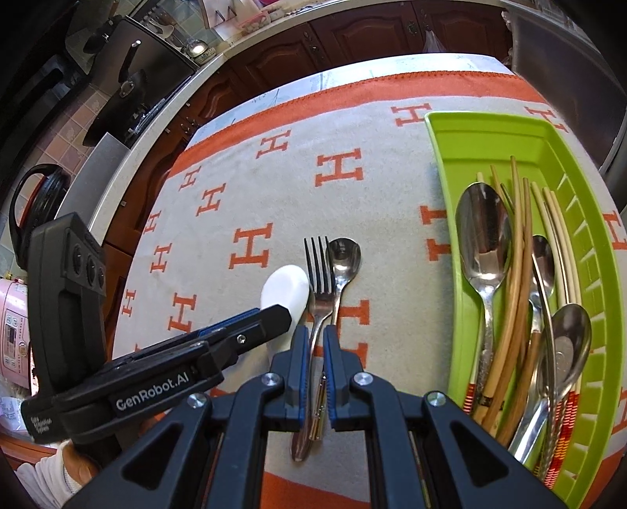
Query: Does the camera see the point at (294, 272) at a greater distance than the point at (423, 267)?
Result: Yes
Query: Who is nearer to the camera, the point at (363, 318) or the point at (433, 341)?
Result: The point at (433, 341)
Query: If you measured straight from the point at (363, 318) to the point at (464, 187) with a ruler, what would you get (inches)?
Result: 4.9 inches
